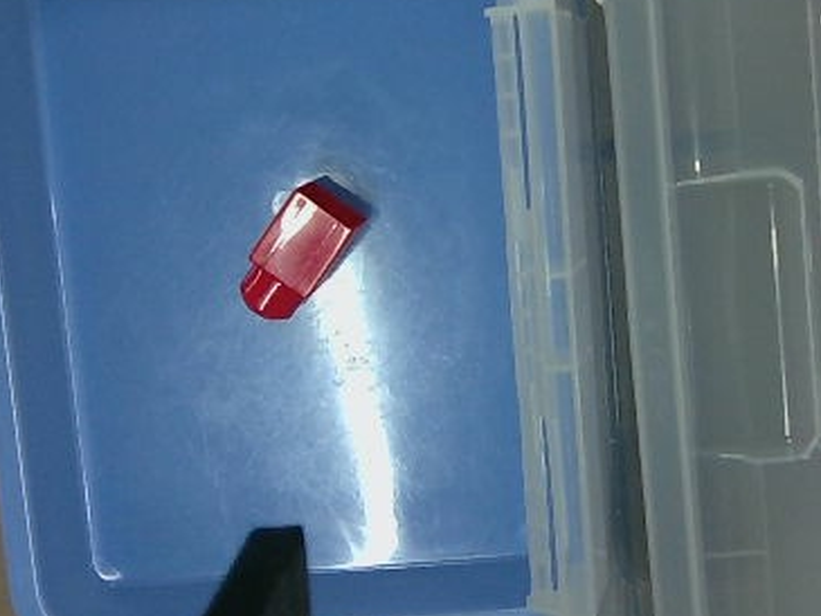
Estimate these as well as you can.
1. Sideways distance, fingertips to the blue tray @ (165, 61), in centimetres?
Just about 18.2 cm to the left.
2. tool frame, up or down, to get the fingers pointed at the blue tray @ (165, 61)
Shift up.
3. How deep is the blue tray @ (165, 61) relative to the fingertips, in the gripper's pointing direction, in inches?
Roughly 12.4 in ahead of the tips.
